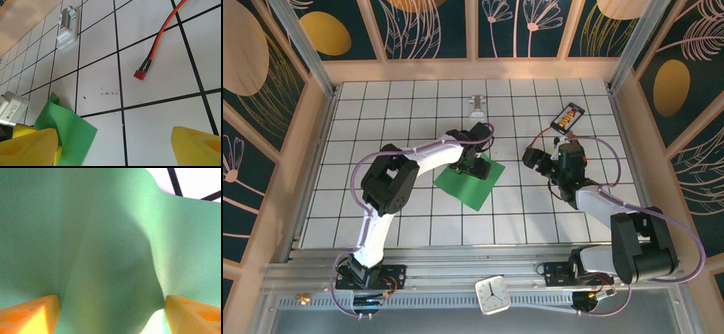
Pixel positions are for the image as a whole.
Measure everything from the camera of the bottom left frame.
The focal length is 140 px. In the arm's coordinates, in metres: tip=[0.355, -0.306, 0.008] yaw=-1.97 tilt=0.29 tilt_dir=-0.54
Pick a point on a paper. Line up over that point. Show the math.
Paper: at (110, 248)
Where the gripper would land: (111, 300)
Offset right in the picture ≈ 0.000 m
Offset up in the picture ≈ 0.037 m
Picture right, in the arm's axes = (cos(yaw), sin(yaw)) = (cos(-1.97), sin(-1.97)) = (-0.389, -0.921)
Picture up, in the arm's axes = (-sin(yaw), cos(yaw)) = (0.921, -0.389)
Move = offset right · picture right + offset up · picture up = 0.000 · (-0.389, -0.921) + 0.037 · (0.921, -0.389) = (0.034, -0.014) m
Goal = tip + move = (0.355, -0.306) + (0.034, -0.014) = (0.389, -0.320) m
Distance to move = √(0.034² + (-0.014)²) = 0.037 m
Already lined up (within 0.02 m)? 0.037 ≥ 0.02, so no
